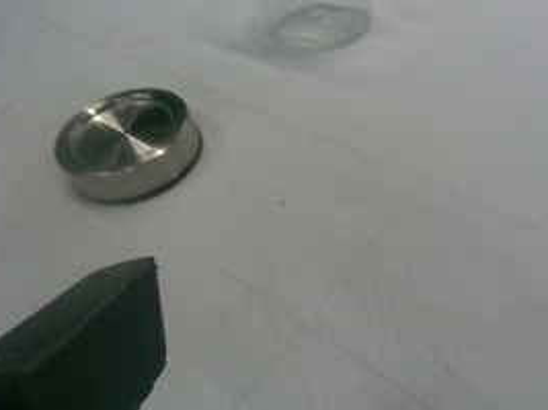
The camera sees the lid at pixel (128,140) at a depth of 0.230 meters.
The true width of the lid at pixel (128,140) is 0.065 meters.
